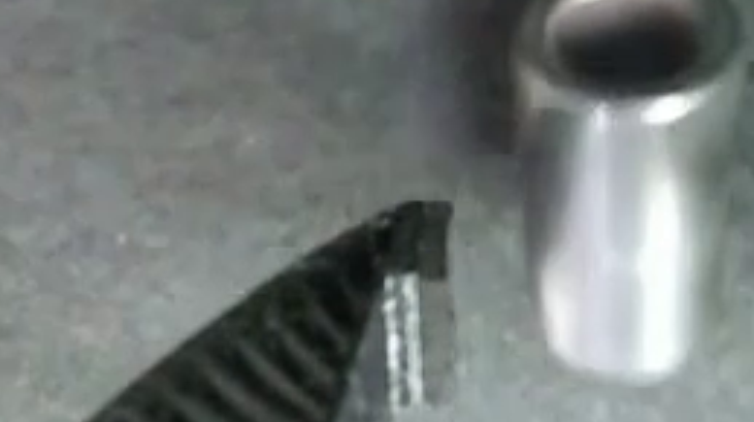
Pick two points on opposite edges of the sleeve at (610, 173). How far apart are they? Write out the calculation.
Real size ≈ 1.8 cm
Edge pixels: (522, 173), (717, 173)
Size in the image = 717 - 522 = 195 px
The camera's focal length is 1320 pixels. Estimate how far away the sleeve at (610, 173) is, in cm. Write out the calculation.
Distance from the camera = focal length × real size / size in the image = 1320 × 1.8 / 195 = 12.2 cm
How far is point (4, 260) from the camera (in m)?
0.166
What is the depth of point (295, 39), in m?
0.134
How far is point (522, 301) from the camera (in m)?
0.153
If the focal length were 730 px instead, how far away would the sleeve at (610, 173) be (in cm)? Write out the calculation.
Distance from the camera = focal length × real size / size in the image = 730 × 1.8 / 195 = 6.7 cm
